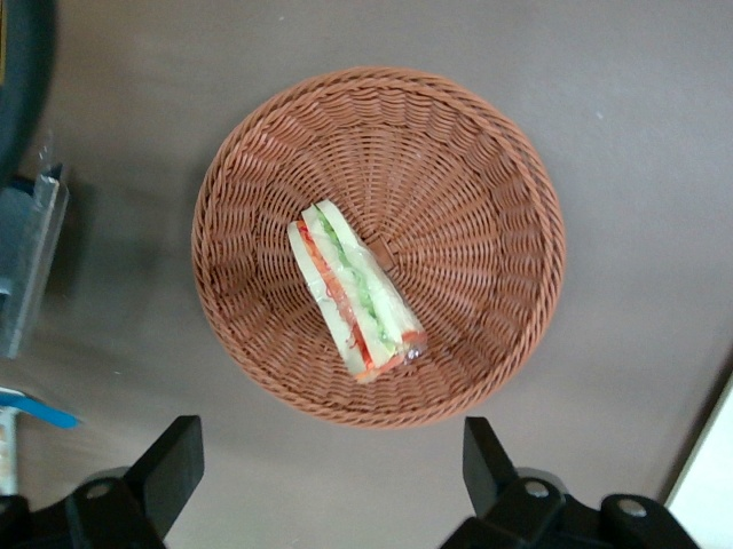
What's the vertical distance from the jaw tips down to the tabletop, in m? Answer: Around 0.250 meters
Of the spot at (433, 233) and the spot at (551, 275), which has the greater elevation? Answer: The spot at (551, 275)
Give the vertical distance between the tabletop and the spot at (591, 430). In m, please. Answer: Around 0.000 meters
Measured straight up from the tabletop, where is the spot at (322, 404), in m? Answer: Around 0.049 meters
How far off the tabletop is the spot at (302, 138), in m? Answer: Around 0.017 meters
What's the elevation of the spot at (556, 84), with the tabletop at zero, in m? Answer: Around 0.000 meters
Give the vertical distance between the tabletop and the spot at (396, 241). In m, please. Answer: Around 0.015 meters
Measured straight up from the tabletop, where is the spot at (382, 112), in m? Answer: Around 0.021 meters
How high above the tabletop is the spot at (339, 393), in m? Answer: Around 0.037 meters
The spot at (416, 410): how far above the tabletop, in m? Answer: Around 0.054 meters
